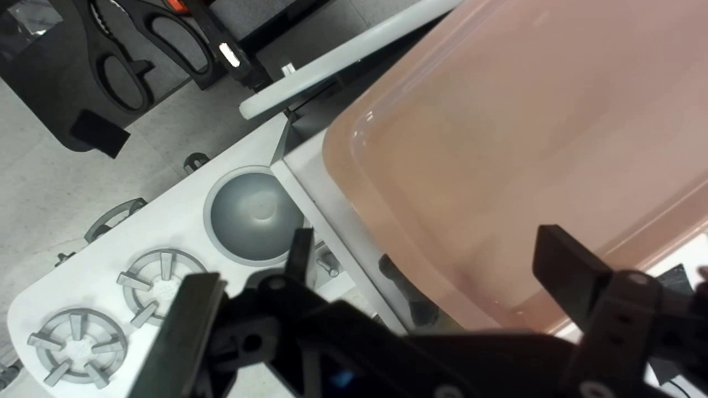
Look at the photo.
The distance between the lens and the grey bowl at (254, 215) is 65 centimeters.
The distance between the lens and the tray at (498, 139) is 18 centimeters.
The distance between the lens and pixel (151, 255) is 62 centimeters.
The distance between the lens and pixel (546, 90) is 17 centimeters.
